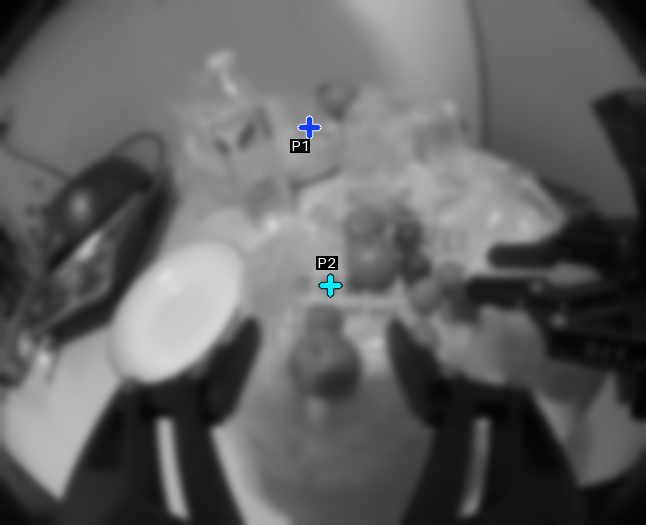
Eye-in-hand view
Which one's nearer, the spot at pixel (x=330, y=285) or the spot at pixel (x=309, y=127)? spot at pixel (x=330, y=285)
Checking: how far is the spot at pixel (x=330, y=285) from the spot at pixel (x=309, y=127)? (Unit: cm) 27.4
